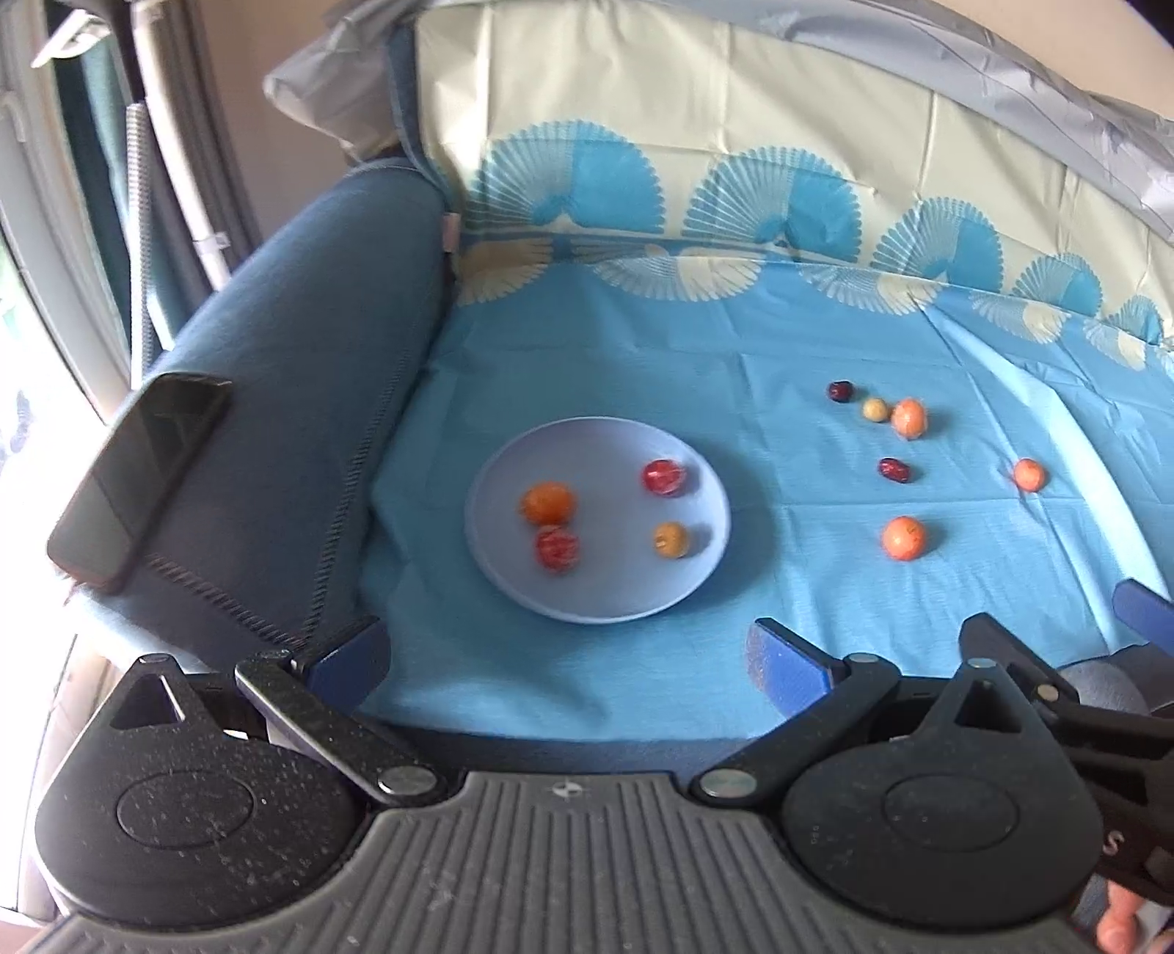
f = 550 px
Which side of the image is free of the dark phone, right or left?
(A) right
(B) left
(A)
Which way should the dark phone slide to get closer to the centre of the photo, right or left?
(A) right
(B) left
(A)
